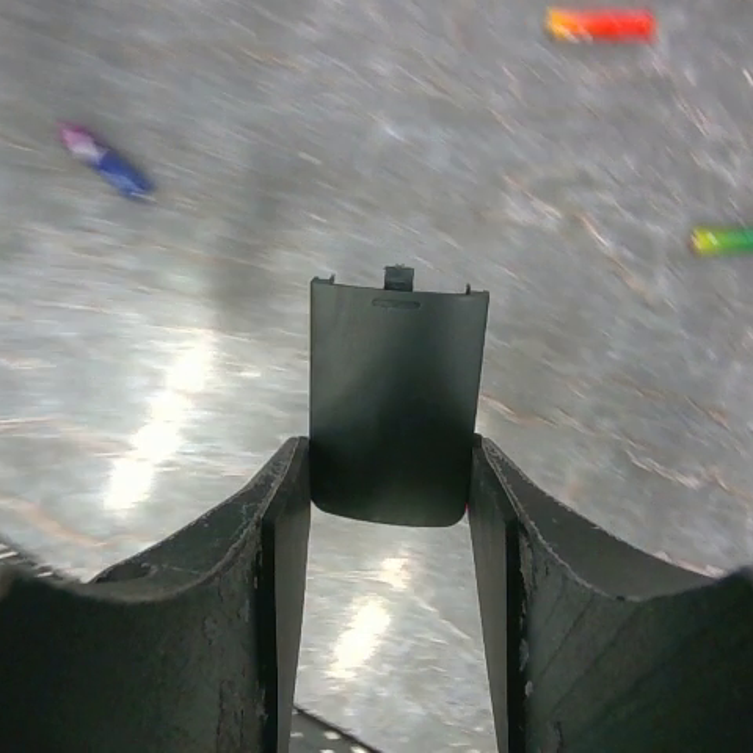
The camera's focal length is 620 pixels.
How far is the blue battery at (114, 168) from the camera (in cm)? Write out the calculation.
Real size ≈ 5.0 cm
Endpoints: (62, 126), (148, 195)
Size in pixels = sqrt((148 - 62)^2 + (195 - 126)^2) = 110 px
Distance from the camera = focal length * real size / size in pixels = 620 * 5.0 / 110 = 28.2 cm
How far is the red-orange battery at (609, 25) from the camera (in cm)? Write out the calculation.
Real size ≈ 4.6 cm
Endpoints: (545, 23), (656, 27)
Size in pixels = sqrt((656 - 545)^2 + (27 - 23)^2) = 111 px
Distance from the camera = focal length * real size / size in pixels = 620 * 4.6 / 111 = 25.7 cm
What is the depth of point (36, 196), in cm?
26.6
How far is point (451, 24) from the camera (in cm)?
26.0
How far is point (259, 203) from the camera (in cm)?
26.6
